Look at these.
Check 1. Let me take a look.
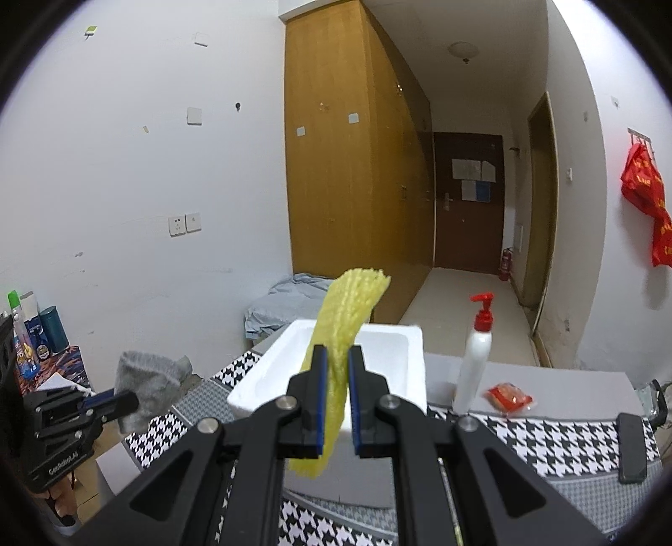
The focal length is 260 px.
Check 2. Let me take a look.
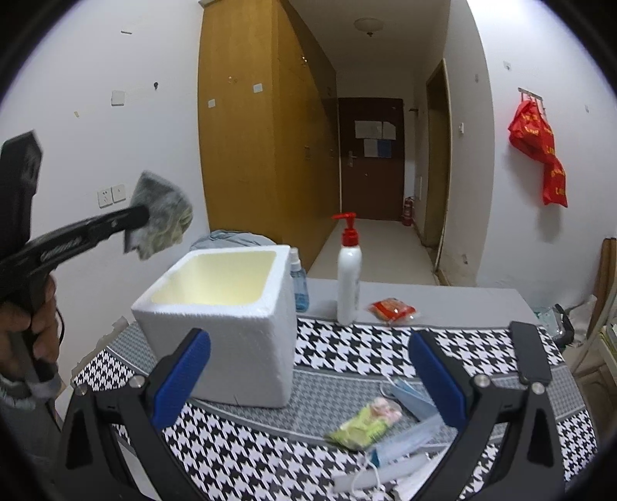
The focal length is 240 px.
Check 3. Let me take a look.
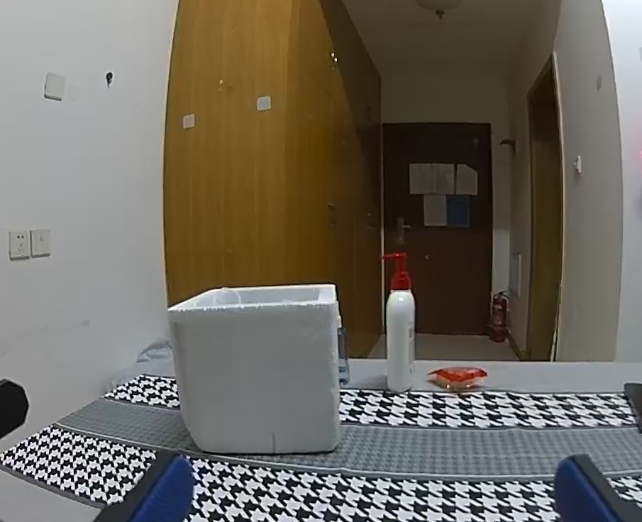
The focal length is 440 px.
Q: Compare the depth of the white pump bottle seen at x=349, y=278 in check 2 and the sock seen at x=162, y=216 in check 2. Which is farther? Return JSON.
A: {"answer": "white pump bottle"}
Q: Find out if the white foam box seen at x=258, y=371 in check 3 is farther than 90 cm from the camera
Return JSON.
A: {"answer": false}
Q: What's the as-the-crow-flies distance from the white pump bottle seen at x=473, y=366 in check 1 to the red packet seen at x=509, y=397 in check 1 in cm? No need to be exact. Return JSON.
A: {"answer_cm": 12}
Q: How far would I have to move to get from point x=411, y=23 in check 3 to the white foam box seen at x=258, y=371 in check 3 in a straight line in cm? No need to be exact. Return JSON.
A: {"answer_cm": 322}
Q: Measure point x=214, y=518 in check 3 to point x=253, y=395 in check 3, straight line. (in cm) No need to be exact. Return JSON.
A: {"answer_cm": 14}
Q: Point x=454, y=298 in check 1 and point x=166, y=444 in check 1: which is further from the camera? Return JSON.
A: {"answer": "point x=454, y=298 in check 1"}
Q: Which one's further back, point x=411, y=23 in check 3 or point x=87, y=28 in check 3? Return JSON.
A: {"answer": "point x=411, y=23 in check 3"}
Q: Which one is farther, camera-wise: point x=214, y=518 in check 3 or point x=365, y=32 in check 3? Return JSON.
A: {"answer": "point x=365, y=32 in check 3"}
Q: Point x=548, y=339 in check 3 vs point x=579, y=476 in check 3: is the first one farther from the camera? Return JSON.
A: {"answer": true}
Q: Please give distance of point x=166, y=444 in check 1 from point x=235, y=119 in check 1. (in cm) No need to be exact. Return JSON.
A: {"answer_cm": 144}
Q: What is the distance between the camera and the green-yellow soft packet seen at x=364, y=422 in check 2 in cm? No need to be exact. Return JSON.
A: {"answer_cm": 22}
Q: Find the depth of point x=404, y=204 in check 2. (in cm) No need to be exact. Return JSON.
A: {"answer_cm": 350}
